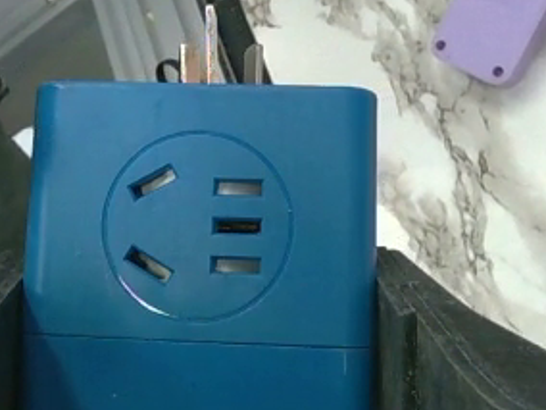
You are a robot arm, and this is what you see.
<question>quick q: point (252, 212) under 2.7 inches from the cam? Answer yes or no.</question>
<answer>no</answer>
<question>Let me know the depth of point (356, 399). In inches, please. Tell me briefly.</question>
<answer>Close to 4.8 inches.</answer>
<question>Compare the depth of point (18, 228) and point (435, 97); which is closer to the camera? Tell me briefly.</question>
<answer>point (18, 228)</answer>
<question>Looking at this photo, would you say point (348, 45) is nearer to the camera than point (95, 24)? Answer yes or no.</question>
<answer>yes</answer>
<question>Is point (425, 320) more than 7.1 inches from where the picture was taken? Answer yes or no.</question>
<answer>no</answer>
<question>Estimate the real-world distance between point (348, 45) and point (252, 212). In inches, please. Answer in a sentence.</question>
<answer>I'd say 15.8 inches.</answer>
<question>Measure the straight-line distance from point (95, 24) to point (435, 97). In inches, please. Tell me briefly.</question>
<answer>Just about 12.3 inches.</answer>
